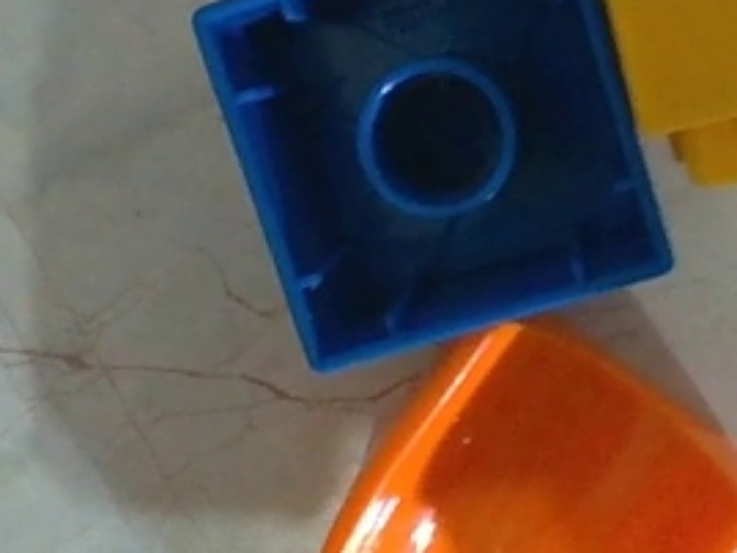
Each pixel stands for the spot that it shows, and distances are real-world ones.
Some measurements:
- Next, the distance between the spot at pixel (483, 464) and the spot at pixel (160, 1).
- roughly 5.7 cm
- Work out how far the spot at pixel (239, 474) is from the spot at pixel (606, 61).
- roughly 6.3 cm
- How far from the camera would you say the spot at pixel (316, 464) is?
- roughly 11.9 cm
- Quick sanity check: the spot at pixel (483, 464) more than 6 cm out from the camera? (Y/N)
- Y
